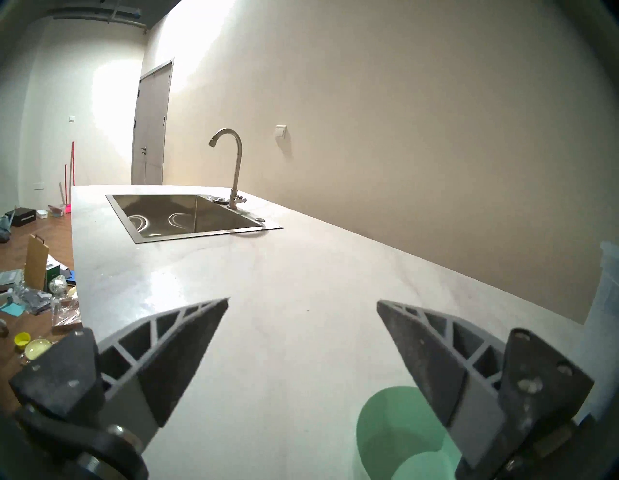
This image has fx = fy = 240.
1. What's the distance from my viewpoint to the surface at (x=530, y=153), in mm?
Around 714 millimeters.
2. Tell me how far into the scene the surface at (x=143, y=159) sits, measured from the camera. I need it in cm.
Somewhere near 306.6 centimeters.
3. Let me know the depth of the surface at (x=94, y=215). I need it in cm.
Estimated at 57.4 centimeters.
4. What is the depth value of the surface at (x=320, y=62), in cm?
120.7 centimeters, roughly.
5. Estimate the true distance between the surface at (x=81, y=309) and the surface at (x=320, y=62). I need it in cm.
Roughly 147.9 centimeters.
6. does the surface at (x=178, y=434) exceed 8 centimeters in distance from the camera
Yes
